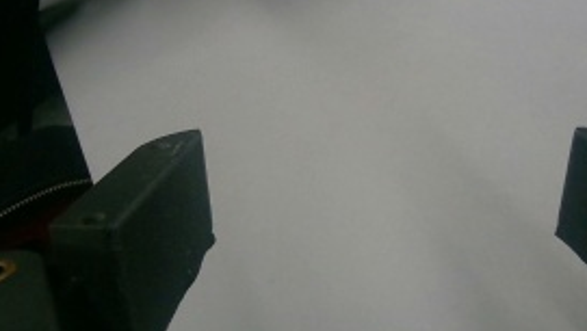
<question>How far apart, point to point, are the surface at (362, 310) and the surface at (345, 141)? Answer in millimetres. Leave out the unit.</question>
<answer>78</answer>
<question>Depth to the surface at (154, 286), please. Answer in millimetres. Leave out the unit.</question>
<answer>80</answer>
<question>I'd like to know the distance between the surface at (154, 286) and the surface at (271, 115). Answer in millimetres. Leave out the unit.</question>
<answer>170</answer>
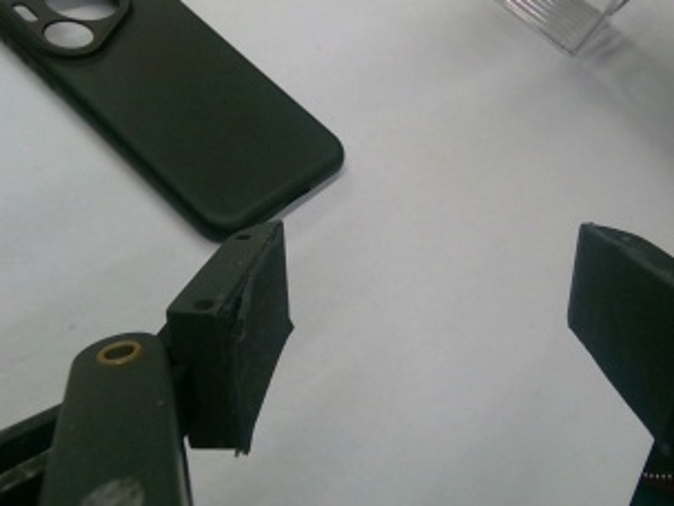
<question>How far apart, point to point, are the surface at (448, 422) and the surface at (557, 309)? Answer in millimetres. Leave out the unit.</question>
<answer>82</answer>
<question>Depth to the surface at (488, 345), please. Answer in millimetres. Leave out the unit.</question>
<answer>198</answer>
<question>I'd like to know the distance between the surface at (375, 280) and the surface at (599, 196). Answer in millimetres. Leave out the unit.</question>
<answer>158</answer>
